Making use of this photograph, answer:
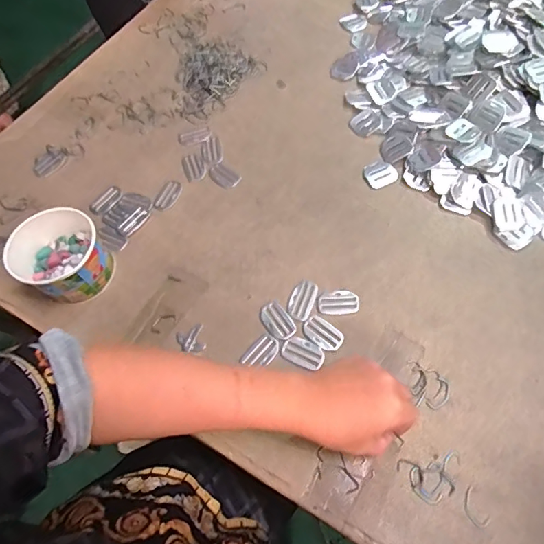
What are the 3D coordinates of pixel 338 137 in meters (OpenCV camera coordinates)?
(0.092, -0.186, 0.610)

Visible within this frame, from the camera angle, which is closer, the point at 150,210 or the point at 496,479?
the point at 496,479

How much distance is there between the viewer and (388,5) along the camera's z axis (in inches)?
28.54

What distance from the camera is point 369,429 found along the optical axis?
37.0 centimetres

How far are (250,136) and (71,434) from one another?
1.404ft

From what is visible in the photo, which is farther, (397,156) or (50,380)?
(397,156)

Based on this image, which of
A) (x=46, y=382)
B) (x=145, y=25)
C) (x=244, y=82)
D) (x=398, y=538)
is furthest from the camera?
(x=145, y=25)

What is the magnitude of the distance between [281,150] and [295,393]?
0.354 metres

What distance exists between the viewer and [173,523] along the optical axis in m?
0.463

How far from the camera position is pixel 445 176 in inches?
21.67

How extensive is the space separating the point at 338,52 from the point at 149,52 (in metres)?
0.314

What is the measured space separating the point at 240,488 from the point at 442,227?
397mm

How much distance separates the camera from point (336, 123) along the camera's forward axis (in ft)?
2.043

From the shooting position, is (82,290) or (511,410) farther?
(82,290)

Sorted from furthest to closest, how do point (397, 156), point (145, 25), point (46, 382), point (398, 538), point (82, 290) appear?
1. point (145, 25)
2. point (397, 156)
3. point (82, 290)
4. point (398, 538)
5. point (46, 382)

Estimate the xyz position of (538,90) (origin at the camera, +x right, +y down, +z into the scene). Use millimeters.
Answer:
(339, -231, 541)

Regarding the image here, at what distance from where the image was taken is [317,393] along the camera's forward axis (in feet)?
1.230

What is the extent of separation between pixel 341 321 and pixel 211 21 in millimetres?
586

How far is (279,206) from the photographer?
0.560 m

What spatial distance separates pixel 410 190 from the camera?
565 millimetres

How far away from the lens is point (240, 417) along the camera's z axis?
370 mm

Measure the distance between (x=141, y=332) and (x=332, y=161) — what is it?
12.62 inches

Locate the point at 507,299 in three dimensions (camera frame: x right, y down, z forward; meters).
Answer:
(0.260, 0.030, 0.485)
